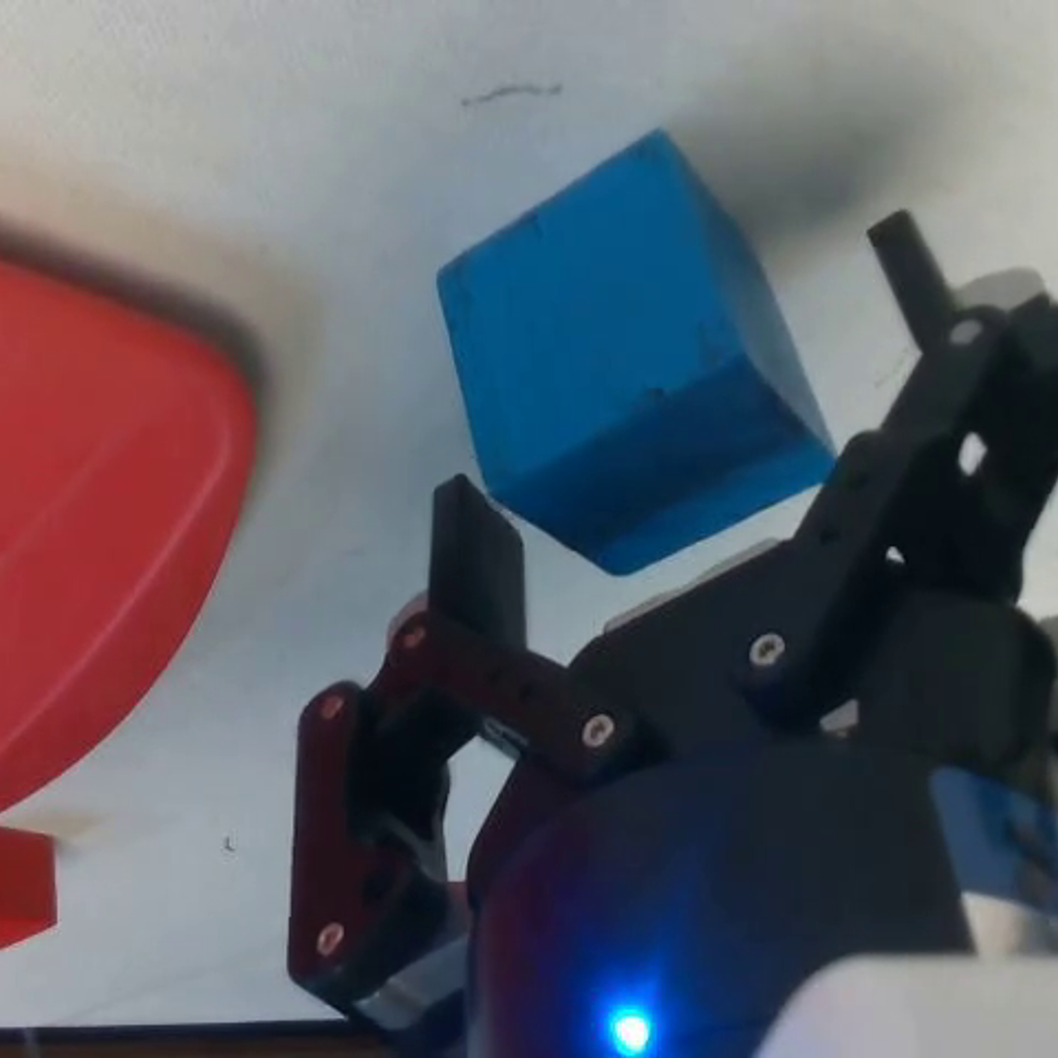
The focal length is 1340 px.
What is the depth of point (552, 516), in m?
0.232
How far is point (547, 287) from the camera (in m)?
0.229
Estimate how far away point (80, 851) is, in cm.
46.1
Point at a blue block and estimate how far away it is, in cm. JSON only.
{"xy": [644, 408], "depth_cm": 21.2}
